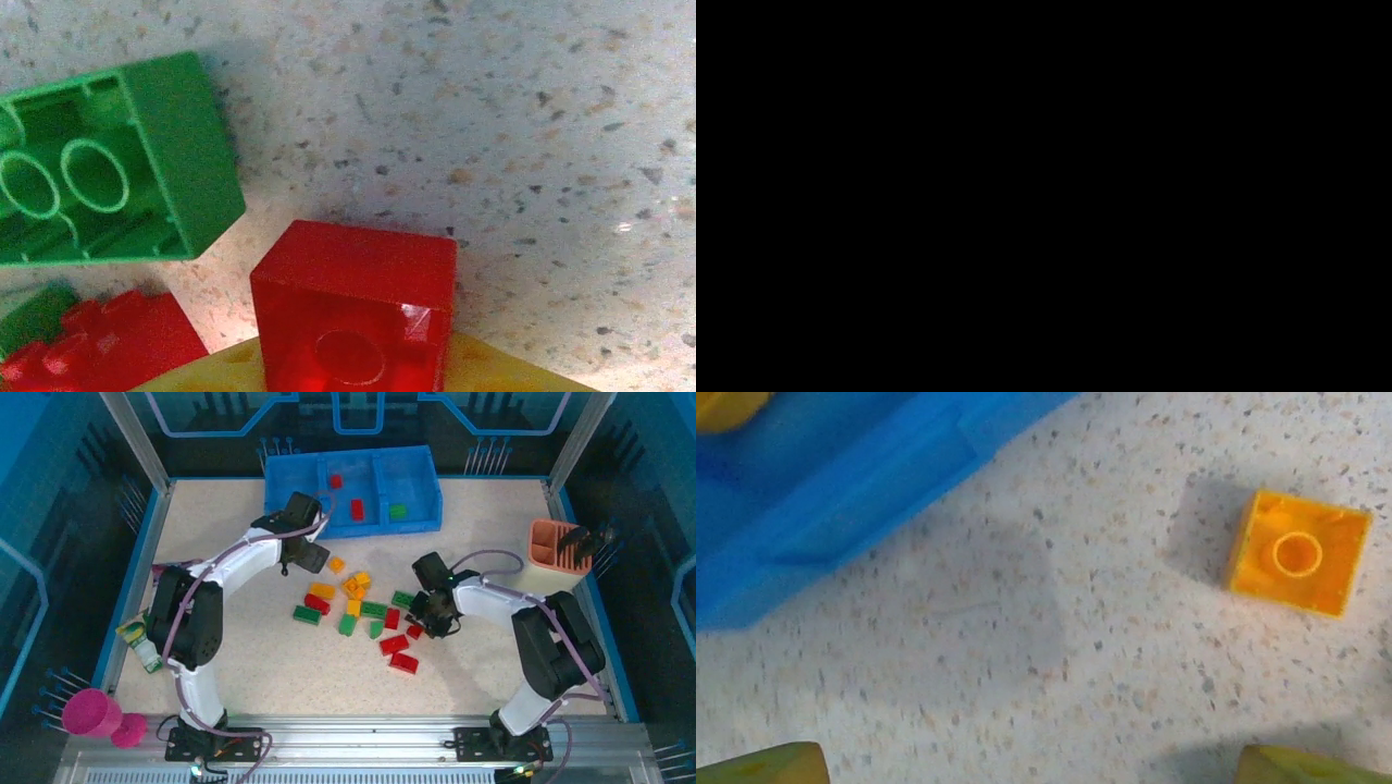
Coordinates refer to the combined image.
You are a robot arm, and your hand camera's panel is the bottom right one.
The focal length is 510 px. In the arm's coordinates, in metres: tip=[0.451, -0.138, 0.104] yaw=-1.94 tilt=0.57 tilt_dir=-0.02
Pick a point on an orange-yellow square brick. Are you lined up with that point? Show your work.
Orange-yellow square brick: pixel (1297, 552)
Where the gripper would land: (1084, 698)
Error right in the image ≈ 0.066 m
Error up in the image ≈ 0.047 m
Image right, in the arm's axes = (cos(yaw), sin(yaw)) = (cos(-1.94), sin(-1.94)) = (-0.361, -0.933)
Image up, in the arm's axes = (-sin(yaw), cos(yaw)) = (0.933, -0.361)
Move = error right × image right + error up × image up = 0.066 × (-0.361, -0.933) + 0.047 × (0.933, -0.361) = (0.020, -0.079) m
Goal = tip + move = (0.451, -0.138) + (0.020, -0.079) = (0.471, -0.217) m
Distance to move = √(0.020² + (-0.079)²) = 0.081 m
Lined up (within 0.02 m)? 0.081 ≥ 0.02, so no
